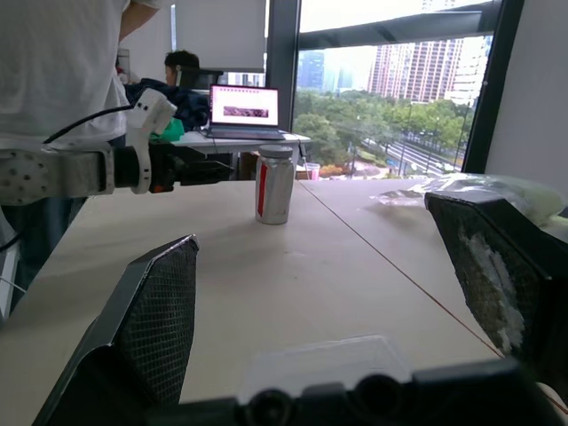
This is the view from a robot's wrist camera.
[INFO] range to the white shirt at (61, 61): 0.821 meters
[INFO] estimated depth of the surface at (31, 317): 0.302 meters
[INFO] the laptop at (244, 111) / the white shirt at (61, 61) distance: 0.952 meters
[INFO] distance the surface at (79, 166) to the surface at (47, 296): 0.128 meters
[INFO] depth order the surface at (474, 217) vs the laptop at (244, 111) - farther: The laptop at (244, 111)
